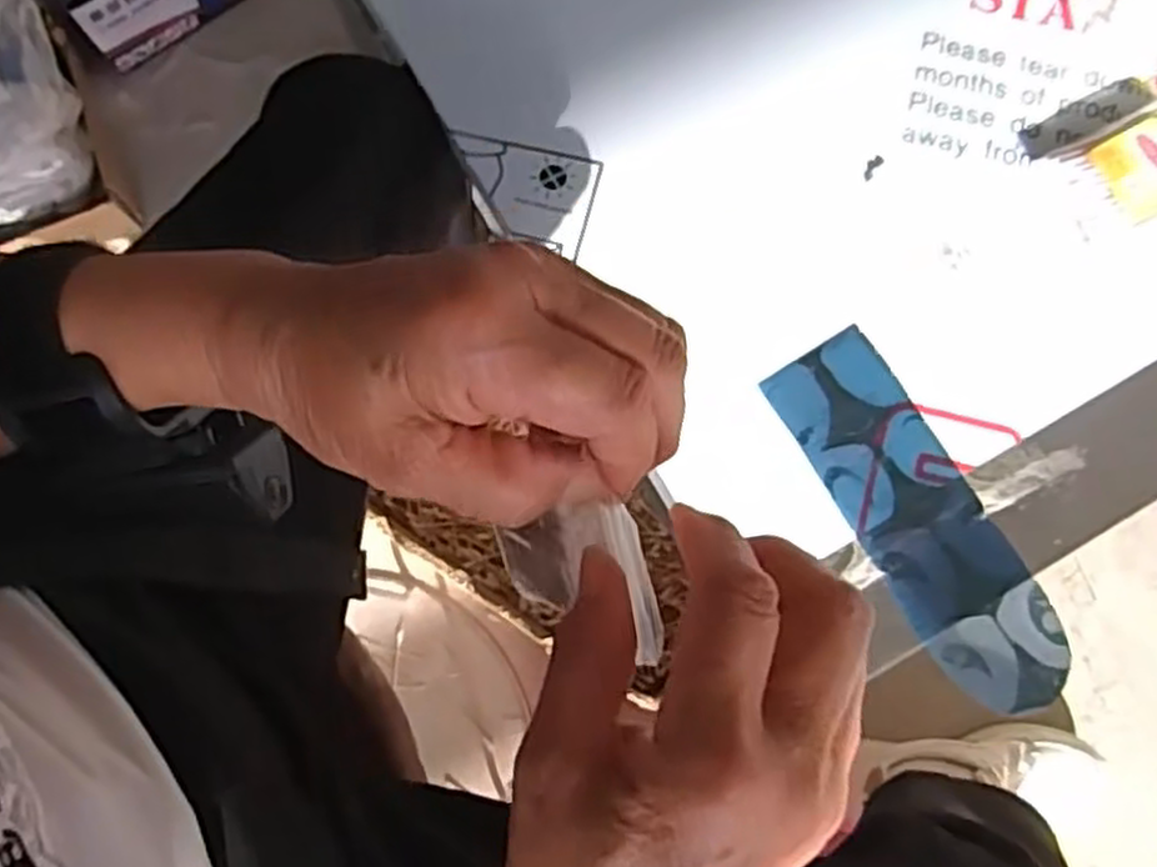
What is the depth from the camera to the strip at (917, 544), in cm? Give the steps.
Edges: (812, 349), (1044, 709)
True size parallel to the image plane ≈ 20.6 cm
Size in the image = √((1044 − 812)² + (709 − 349)²) = 428 px
Focal length ≈ 920 px
Depth = focal length × true size / size in the image = 920 × 20.6 / 428 = 44.3 cm
